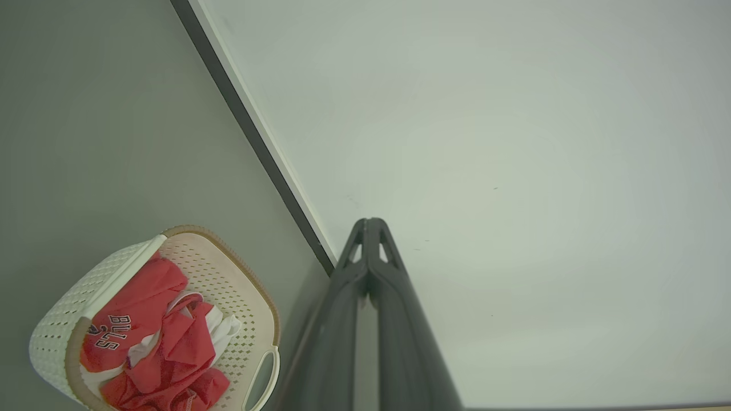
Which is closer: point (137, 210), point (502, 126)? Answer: Point (137, 210)
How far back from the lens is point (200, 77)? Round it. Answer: 60 centimetres
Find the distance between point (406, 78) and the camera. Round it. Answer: 56 centimetres
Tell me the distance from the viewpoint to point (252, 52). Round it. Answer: 57 centimetres
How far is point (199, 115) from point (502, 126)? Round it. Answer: 64 centimetres
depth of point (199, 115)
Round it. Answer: 58 centimetres
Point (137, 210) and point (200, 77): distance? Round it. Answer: 34 centimetres
